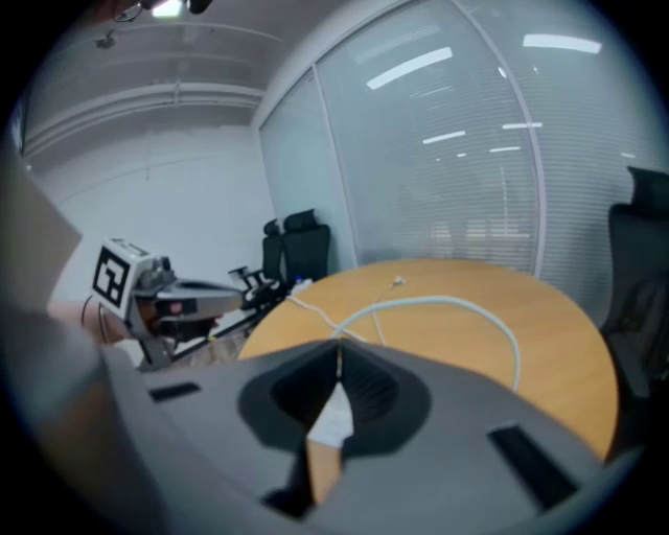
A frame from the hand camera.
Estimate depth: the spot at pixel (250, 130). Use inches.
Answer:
62.4in from the camera.
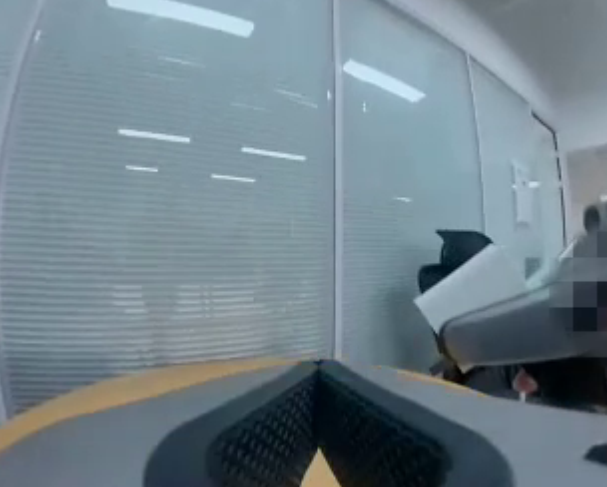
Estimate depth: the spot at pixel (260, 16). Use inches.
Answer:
36.6in from the camera.
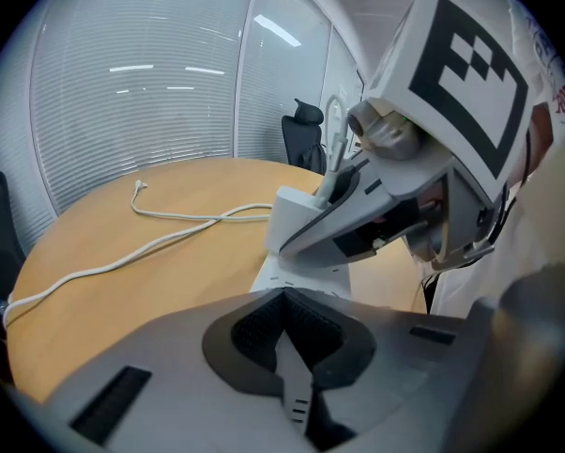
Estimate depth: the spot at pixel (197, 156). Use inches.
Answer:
26.6in from the camera.
